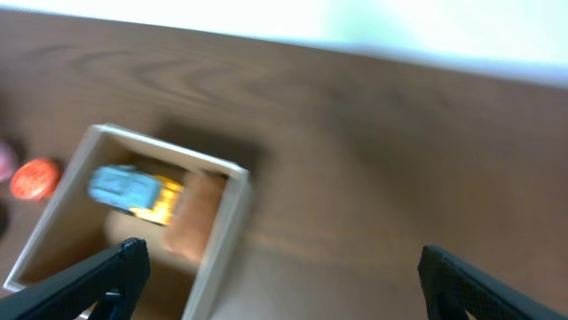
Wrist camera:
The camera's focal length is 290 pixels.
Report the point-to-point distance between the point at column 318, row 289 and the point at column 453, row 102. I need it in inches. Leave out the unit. 13.9
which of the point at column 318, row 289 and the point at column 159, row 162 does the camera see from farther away point at column 159, row 162
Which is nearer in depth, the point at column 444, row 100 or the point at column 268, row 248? point at column 268, row 248
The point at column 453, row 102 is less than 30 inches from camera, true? Yes
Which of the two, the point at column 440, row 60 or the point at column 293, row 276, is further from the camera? point at column 440, row 60
